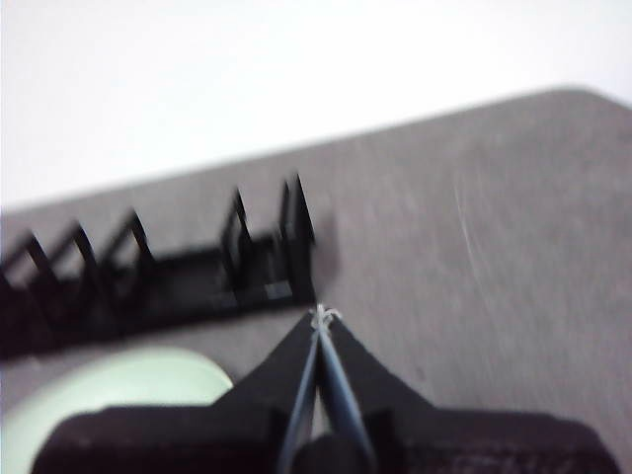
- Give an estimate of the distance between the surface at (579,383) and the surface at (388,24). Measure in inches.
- 22.4 inches
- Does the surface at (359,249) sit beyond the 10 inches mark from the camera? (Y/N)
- Y
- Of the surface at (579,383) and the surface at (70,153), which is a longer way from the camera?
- the surface at (70,153)
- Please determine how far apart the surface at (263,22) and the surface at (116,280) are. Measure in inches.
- 17.3 inches
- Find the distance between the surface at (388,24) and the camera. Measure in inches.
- 26.3 inches
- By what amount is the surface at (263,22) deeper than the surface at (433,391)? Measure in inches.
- 14.5 inches
